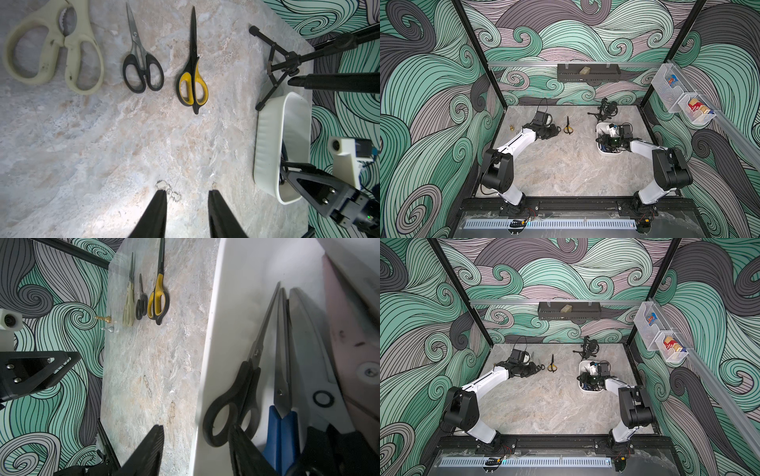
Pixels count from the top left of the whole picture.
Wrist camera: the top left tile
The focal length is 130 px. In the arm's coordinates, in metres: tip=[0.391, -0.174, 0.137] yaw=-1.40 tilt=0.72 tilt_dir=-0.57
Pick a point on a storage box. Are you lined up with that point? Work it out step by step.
Storage box: pixel (265, 144)
Going straight down, the gripper lands at: (144, 159)
Gap right in the picture ≈ 0.275 m
Gap up in the picture ≈ 0.006 m
Picture right, in the arm's axes = (cos(yaw), sin(yaw)) = (cos(-1.40), sin(-1.40)) = (0.170, -0.985)
Picture up, in the arm's axes = (-sin(yaw), cos(yaw)) = (0.985, 0.170)
Move = gap right × picture right + gap up × picture up = 0.275 × (0.170, -0.985) + 0.006 × (0.985, 0.170) = (0.053, -0.270) m
New position = tip + move = (0.391, -0.174) + (0.053, -0.270) = (0.444, -0.444) m
Length of the move = √(0.053² + (-0.270)²) = 0.275 m
Lined up (within 0.02 m)? 0.275 ≥ 0.02, so no
